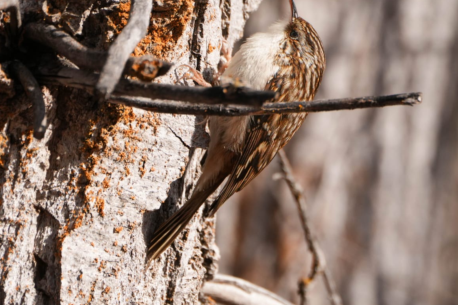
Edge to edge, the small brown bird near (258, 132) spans 3.8 cm.
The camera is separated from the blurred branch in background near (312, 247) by 34.7 cm.
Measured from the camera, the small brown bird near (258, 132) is 41.2 cm away.
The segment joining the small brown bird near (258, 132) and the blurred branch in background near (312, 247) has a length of 7.8 cm.
